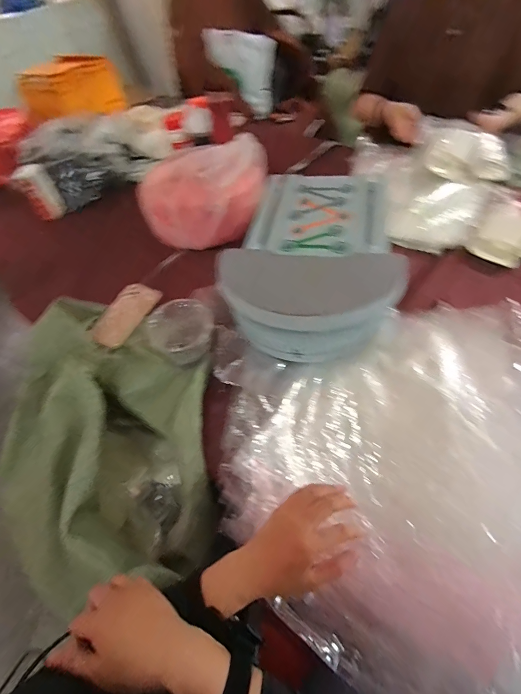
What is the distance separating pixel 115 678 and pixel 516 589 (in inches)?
16.36

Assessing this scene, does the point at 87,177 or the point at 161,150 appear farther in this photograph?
the point at 161,150

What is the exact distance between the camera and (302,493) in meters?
0.400

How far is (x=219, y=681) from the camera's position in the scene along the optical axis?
286mm

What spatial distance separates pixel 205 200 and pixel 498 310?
0.573m

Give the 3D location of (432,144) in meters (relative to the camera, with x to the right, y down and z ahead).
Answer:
(0.445, -0.527, 0.868)

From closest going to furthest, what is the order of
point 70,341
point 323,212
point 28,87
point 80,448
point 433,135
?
point 80,448 → point 70,341 → point 323,212 → point 433,135 → point 28,87

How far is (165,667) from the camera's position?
0.295 metres

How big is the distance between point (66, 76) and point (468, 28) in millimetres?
1125

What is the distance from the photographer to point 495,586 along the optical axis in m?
0.376

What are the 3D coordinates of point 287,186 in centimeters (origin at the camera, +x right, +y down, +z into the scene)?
(6.5, -38.8, 80.7)

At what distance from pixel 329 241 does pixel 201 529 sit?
586mm

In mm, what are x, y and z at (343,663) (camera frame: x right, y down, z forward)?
(85, 325, 343)

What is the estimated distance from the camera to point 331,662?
1.105 feet

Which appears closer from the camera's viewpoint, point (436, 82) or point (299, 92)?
point (436, 82)

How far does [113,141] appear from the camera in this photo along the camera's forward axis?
3.186ft

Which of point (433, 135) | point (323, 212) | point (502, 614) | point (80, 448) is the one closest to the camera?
point (502, 614)

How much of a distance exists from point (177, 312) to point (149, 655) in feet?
1.515

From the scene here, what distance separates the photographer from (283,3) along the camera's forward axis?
199.7cm

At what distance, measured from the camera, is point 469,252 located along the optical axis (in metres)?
0.695

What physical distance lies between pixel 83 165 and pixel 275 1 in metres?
1.919

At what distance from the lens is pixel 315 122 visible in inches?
66.44
